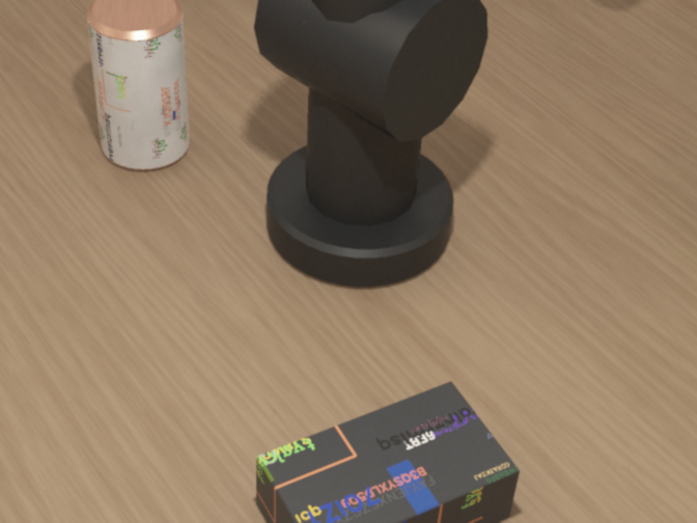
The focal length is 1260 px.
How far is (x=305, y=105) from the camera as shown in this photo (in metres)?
1.02

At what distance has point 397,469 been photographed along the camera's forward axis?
70.1 centimetres

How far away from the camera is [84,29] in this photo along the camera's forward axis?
1.08 m

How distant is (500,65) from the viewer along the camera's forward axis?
3.530 ft

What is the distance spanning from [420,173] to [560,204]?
115mm

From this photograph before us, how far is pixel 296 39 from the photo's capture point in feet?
2.56

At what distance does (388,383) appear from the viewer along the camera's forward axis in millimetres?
809

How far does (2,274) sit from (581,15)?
1.882ft

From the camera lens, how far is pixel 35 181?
938 mm

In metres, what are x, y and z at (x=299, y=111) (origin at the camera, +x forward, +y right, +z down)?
(1.015, -0.039, -0.120)

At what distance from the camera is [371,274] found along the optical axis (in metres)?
0.86

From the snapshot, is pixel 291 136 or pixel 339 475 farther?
pixel 291 136

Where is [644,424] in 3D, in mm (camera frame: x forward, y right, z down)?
(792, 187, 103)

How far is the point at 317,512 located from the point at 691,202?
0.43 m

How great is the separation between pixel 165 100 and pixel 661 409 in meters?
0.41

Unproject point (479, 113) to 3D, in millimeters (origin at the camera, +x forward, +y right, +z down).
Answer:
(1025, 107, -120)

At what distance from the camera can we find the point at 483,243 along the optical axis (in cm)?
91.0

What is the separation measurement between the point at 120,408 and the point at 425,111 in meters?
0.26

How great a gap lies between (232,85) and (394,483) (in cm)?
44.9
